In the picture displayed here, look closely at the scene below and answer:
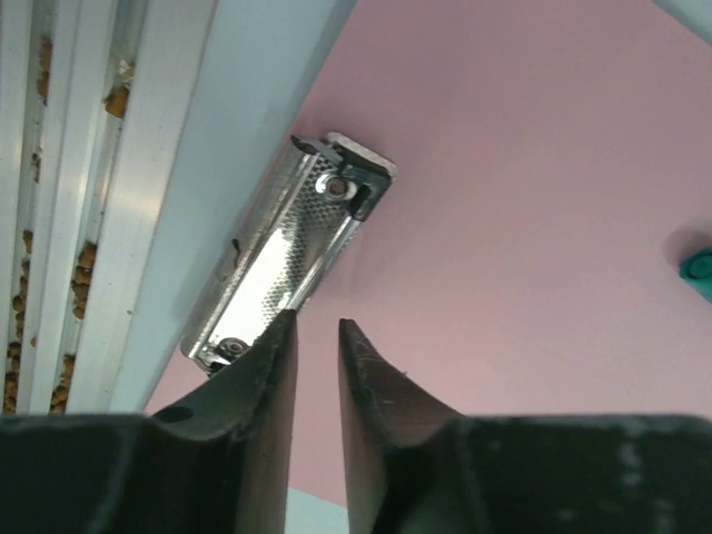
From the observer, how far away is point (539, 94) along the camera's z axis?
4.70 inches

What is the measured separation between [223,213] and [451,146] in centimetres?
6.8

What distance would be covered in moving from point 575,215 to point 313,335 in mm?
90

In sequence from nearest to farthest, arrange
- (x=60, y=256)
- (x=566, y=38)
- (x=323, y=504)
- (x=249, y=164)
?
(x=566, y=38) → (x=249, y=164) → (x=60, y=256) → (x=323, y=504)

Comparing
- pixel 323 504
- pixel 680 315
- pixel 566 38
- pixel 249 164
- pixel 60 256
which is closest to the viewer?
pixel 566 38

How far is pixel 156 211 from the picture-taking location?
0.16 meters

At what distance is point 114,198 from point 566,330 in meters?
0.16

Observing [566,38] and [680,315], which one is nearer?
[566,38]

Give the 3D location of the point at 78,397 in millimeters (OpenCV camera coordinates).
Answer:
(-136, 64, 223)

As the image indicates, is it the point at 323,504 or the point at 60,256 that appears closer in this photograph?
the point at 60,256

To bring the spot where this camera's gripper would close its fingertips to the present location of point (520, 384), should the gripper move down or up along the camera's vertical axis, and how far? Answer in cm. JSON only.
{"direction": "down", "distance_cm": 2.4}

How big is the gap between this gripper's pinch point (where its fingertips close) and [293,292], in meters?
0.01

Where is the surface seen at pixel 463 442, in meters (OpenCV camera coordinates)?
(0.007, 0.012, 0.033)

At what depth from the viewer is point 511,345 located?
16.6 centimetres

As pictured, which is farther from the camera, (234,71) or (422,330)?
(422,330)

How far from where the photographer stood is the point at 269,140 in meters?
0.13

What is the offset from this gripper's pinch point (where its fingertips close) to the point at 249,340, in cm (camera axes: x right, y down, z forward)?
(-2.4, 0.7, 1.5)

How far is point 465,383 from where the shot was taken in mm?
177

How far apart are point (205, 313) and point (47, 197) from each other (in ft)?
0.33

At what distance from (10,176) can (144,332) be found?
0.317ft

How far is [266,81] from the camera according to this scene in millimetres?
121

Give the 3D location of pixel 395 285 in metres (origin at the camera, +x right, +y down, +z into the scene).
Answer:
(0.012, 0.006, 0.153)

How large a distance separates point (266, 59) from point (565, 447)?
11.2 centimetres

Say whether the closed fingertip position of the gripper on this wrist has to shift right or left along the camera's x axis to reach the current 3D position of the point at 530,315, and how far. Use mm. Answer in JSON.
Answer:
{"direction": "right", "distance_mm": 69}

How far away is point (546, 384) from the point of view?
0.578 ft

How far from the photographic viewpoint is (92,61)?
0.14m

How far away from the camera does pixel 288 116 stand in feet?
0.41
